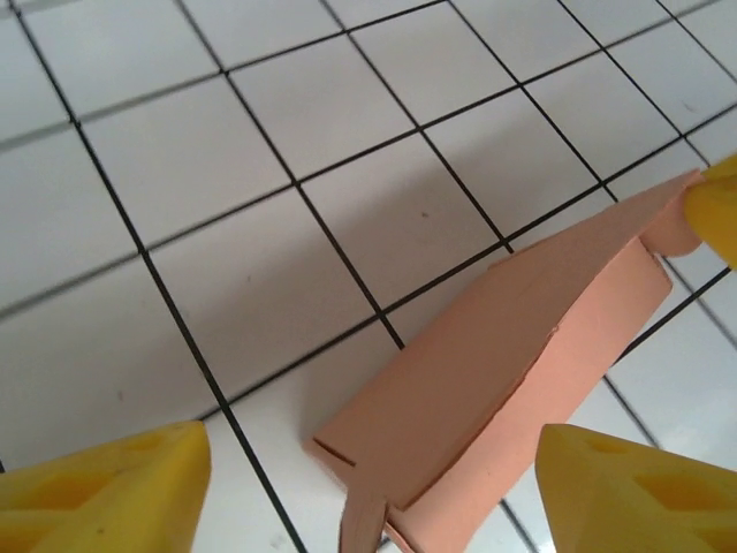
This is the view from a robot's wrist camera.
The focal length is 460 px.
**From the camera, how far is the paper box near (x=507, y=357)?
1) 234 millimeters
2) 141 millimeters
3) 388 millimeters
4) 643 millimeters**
2) 141 millimeters

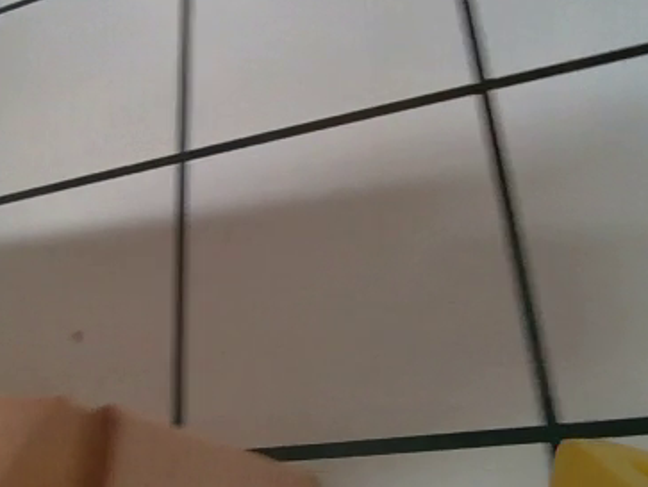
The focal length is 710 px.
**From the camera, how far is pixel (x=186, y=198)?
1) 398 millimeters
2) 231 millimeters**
2) 231 millimeters

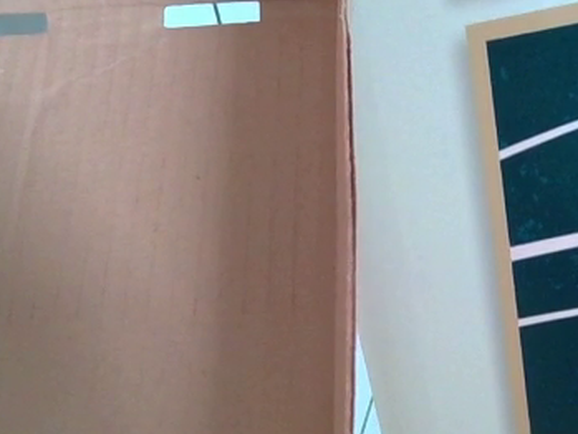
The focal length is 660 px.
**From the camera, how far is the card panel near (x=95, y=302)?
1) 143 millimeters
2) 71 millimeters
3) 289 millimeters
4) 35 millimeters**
1) 143 millimeters

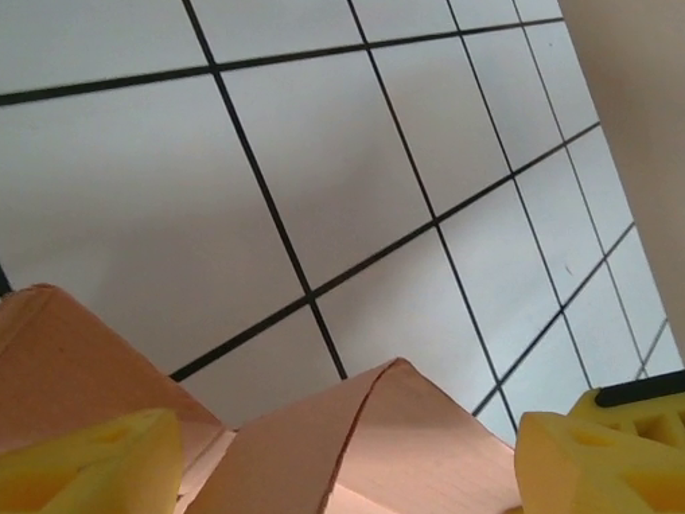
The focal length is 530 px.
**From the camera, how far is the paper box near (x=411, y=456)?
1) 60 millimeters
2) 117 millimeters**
2) 117 millimeters

